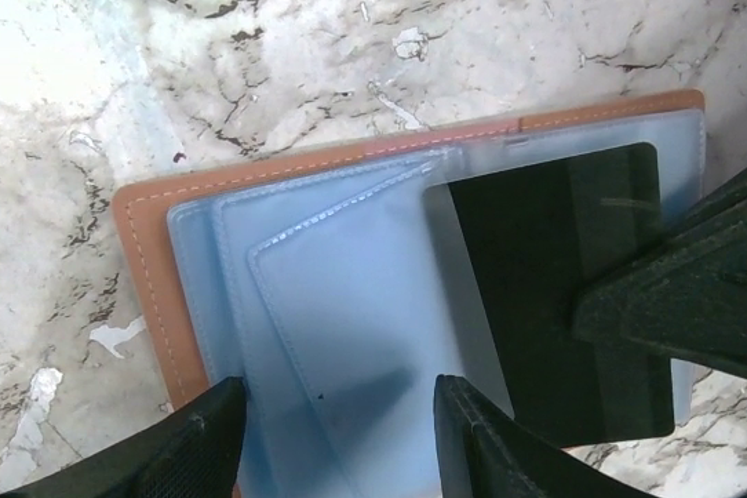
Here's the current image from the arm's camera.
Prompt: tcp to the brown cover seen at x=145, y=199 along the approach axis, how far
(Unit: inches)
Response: About 1 in, forward only.

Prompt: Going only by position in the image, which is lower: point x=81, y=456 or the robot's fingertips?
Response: In the image, point x=81, y=456 appears lower than the robot's fingertips.

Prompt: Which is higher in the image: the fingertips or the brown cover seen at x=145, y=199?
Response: In the image, the brown cover seen at x=145, y=199 appears higher than the fingertips.

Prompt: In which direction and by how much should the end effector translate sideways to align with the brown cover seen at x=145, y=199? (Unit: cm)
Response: Roughly 4 cm left.

